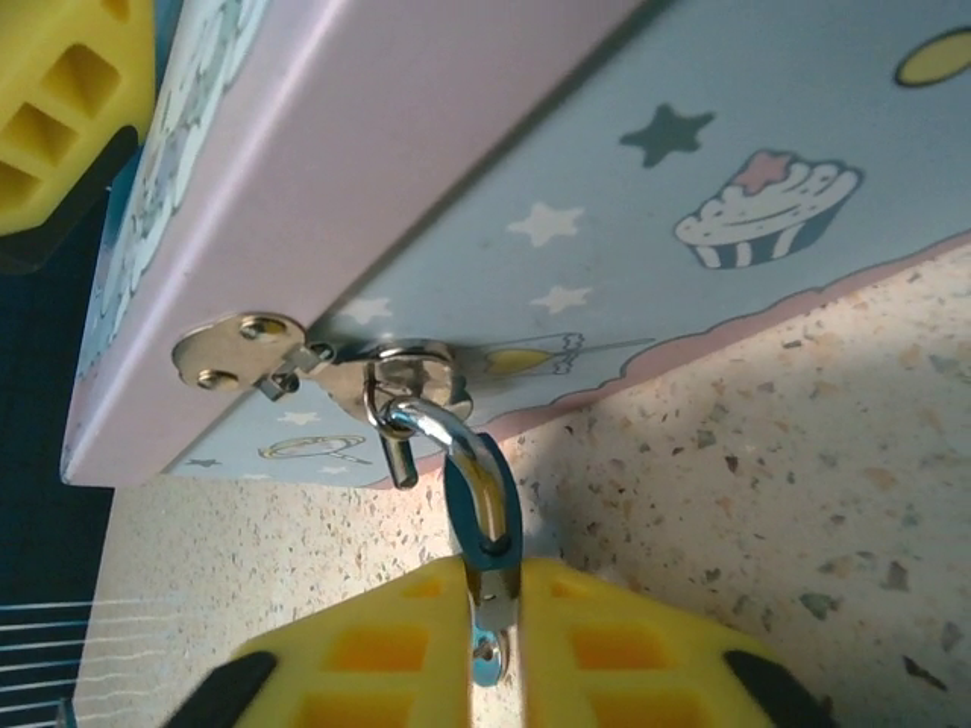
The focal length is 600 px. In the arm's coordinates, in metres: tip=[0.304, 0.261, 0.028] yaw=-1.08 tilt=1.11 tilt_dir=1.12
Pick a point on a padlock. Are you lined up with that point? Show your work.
Padlock: pixel (498, 534)
Where the gripper would land if lowered vertically: (496, 590)
Offset right in the image ≈ 0.009 m
Offset up in the image ≈ 0.008 m
Image right, in the arm's axes = (cos(yaw), sin(yaw)) = (cos(-1.08), sin(-1.08)) = (0.471, -0.882)
Image up, in the arm's axes = (-sin(yaw), cos(yaw)) = (0.882, 0.471)
Move = offset right · image right + offset up · image up = 0.009 · (0.471, -0.882) + 0.008 · (0.882, 0.471) = (0.011, -0.004) m
Goal = tip + move = (0.304, 0.261) + (0.011, -0.004) = (0.315, 0.257) m
Distance to move = √(0.011² + (-0.004)²) = 0.012 m
Lined up (within 0.02 m)? 0.012 < 0.02, so yes
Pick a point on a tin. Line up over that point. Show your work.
Tin: pixel (759, 304)
Where the gripper would land if lowered vertically: (496, 590)
Offset right in the image ≈ 0.045 m
Offset up in the image ≈ 0.035 m
Image right, in the arm's axes = (cos(yaw), sin(yaw)) = (cos(-1.08), sin(-1.08)) = (0.471, -0.882)
Image up, in the arm's axes = (-sin(yaw), cos(yaw)) = (0.882, 0.471)
Move = offset right · image right + offset up · image up = 0.045 · (0.471, -0.882) + 0.035 · (0.882, 0.471) = (0.052, -0.023) m
Goal = tip + move = (0.304, 0.261) + (0.052, -0.023) = (0.356, 0.238) m
Distance to move = √(0.052² + (-0.023)²) = 0.057 m
Lined up already (within 0.02 m)? 0.057 ≥ 0.02, so no
